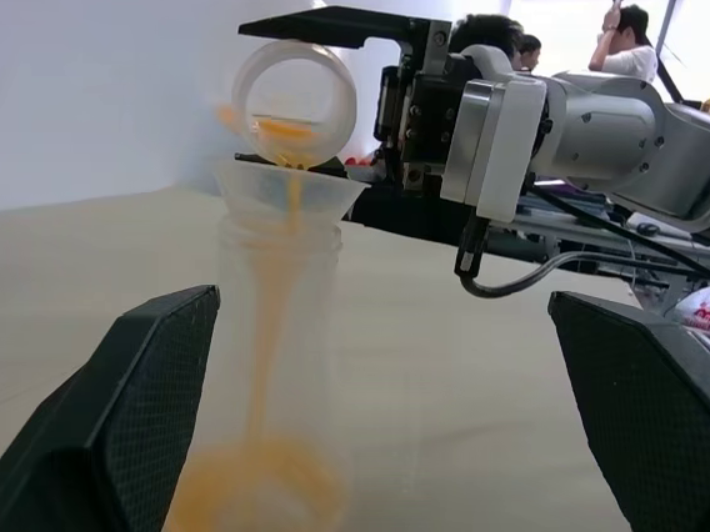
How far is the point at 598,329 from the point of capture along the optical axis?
0.085 m

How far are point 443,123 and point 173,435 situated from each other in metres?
0.171

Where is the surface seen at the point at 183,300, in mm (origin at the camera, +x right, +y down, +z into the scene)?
(-31, 6, 87)

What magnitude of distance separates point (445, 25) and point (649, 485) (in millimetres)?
194

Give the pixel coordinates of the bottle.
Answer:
[270,399]

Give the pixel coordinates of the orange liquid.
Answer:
(266, 325)

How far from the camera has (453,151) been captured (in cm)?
19.6

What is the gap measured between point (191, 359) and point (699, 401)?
0.074 meters

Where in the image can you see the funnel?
(285, 196)

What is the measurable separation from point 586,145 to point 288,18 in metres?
0.148

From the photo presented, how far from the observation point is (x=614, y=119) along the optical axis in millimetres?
234

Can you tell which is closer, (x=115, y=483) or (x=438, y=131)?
(x=115, y=483)

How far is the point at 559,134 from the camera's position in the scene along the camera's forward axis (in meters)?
0.221

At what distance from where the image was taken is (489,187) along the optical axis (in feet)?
0.606

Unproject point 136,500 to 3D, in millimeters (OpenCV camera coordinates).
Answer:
(-28, 31, 63)

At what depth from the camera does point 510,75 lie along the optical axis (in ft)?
0.669

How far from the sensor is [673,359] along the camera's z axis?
0.067 meters

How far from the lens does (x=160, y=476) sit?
6.9 centimetres

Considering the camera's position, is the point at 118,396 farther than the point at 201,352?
No

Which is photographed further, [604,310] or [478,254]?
[478,254]
